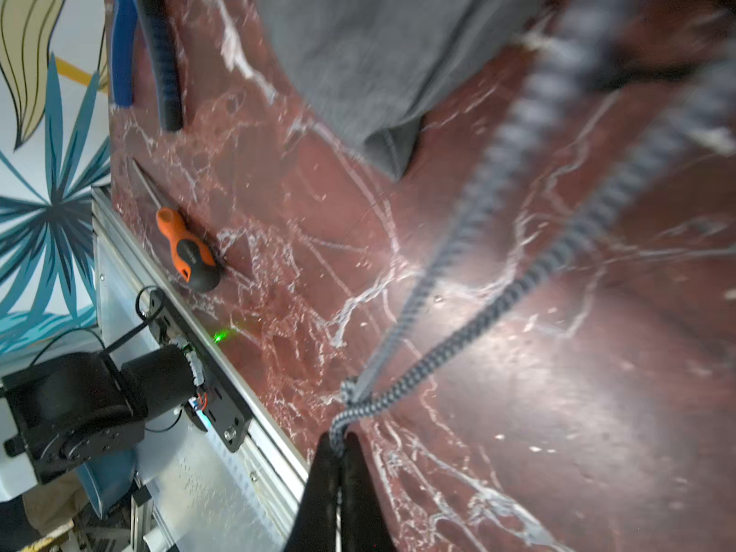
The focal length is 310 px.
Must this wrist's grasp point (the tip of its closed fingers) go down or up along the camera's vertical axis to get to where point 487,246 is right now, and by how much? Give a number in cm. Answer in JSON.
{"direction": "up", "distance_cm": 6.2}

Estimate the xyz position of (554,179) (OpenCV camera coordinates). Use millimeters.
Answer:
(72, -35, 129)

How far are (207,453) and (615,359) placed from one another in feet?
1.425

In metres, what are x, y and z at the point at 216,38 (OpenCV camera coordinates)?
(-0.111, -0.161, 0.212)

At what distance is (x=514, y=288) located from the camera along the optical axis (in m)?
0.142

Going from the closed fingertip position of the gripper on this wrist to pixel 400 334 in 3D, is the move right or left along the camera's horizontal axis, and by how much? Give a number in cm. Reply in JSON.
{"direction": "right", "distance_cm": 2.7}

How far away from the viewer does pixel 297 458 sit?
0.915ft

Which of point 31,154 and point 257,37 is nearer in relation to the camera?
point 257,37

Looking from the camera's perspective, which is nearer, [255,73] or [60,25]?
[255,73]

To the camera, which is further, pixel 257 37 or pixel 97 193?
pixel 97 193

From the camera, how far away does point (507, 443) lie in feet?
0.545

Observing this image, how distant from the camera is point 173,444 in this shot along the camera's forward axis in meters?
0.453

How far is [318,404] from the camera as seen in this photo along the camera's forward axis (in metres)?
0.244

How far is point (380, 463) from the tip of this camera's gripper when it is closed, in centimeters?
14.6

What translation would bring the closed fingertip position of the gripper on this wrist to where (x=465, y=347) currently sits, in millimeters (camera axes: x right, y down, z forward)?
(57, -16, 67)

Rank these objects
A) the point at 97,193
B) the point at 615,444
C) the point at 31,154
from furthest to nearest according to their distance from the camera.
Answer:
the point at 97,193 > the point at 31,154 > the point at 615,444

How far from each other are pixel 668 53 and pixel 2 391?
0.416 m

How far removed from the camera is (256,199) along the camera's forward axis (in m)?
0.228

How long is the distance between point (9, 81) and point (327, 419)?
491mm

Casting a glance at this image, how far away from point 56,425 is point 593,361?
347mm

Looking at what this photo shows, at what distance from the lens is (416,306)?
0.575 feet

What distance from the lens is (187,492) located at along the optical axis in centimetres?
46.2

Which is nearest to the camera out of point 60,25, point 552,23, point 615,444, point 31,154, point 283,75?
point 552,23

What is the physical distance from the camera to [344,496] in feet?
0.231

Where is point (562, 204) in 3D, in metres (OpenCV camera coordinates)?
(0.075, -0.026, 0.130)

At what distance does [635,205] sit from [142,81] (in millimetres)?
389

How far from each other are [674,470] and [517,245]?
9.7cm
